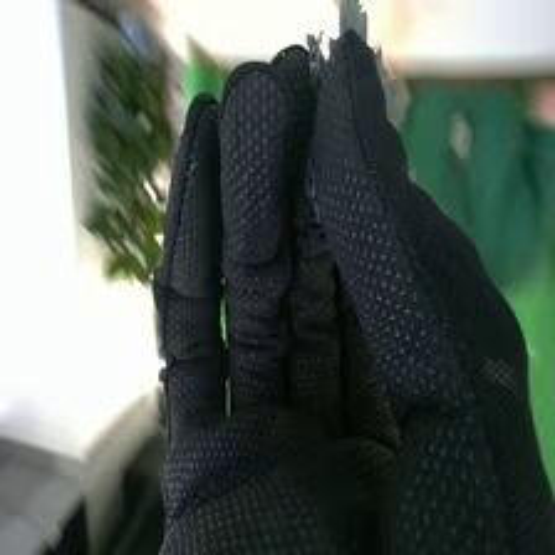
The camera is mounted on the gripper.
[request] Along the viewing direction, how far away is the spot at (x=112, y=177)? Roughly is fine.
[reply] 2.4 m
[request] Depth check: is the spot at (x=157, y=112) in front of the spot at (x=149, y=340) from the camera's point of view?
[reply] Yes
[request] Estimate the real-world distance between the spot at (x=100, y=419) and the spot at (x=112, y=177). Roughly is fine.
[reply] 1.3 m
